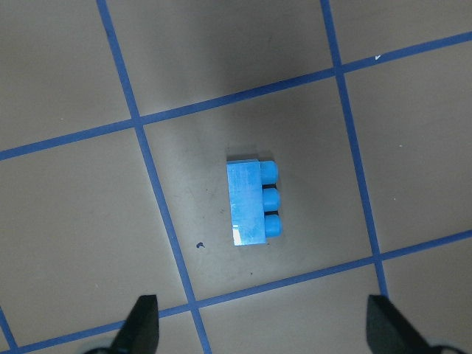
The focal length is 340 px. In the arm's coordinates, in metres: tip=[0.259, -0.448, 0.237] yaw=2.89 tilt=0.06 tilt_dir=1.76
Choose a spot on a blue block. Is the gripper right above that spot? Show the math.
Blue block: pixel (248, 175)
Going straight down, the gripper lands at: (244, 198)
Error right in the image ≈ 0.004 m
Error up in the image ≈ 0.027 m
Image right, in the arm's axes = (cos(yaw), sin(yaw)) = (cos(2.89), sin(2.89)) = (-0.969, 0.249)
Image up, in the arm's axes = (-sin(yaw), cos(yaw)) = (-0.249, -0.969)
Move = error right · image right + error up · image up = 0.004 · (-0.969, 0.249) + 0.027 · (-0.249, -0.969) = (-0.011, -0.025) m
New position = tip + move = (0.259, -0.448) + (-0.011, -0.025) = (0.248, -0.473) m
Length of the move = √((-0.011)² + (-0.025)²) = 0.027 m
Lined up (within 0.02 m)? 0.027 ≥ 0.02, so no
